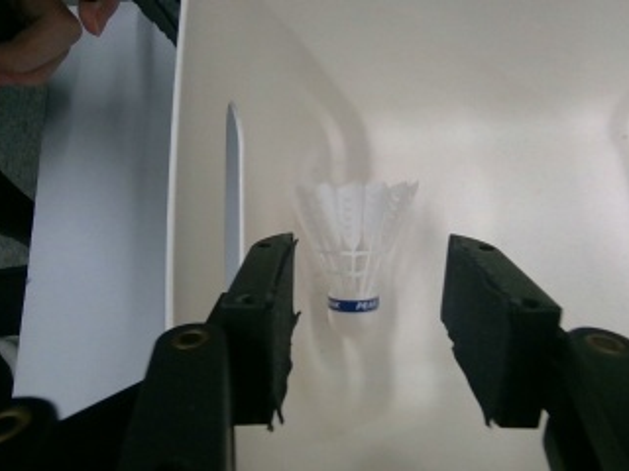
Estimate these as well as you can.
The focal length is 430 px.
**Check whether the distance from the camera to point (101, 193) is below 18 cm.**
No

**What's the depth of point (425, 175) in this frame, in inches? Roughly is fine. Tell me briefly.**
Along the camera's viewing axis, point (425, 175) is 10 in out.

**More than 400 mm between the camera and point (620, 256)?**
No

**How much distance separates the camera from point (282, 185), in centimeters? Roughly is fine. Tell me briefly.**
Seen from the camera, point (282, 185) lies at a depth of 21 cm.

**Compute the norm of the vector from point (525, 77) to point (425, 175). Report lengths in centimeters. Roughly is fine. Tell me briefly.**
A straight line from point (525, 77) to point (425, 175) would be 8 cm long.

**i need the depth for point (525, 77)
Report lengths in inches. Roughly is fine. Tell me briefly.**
Point (525, 77) appears at a camera distance of 9 in.

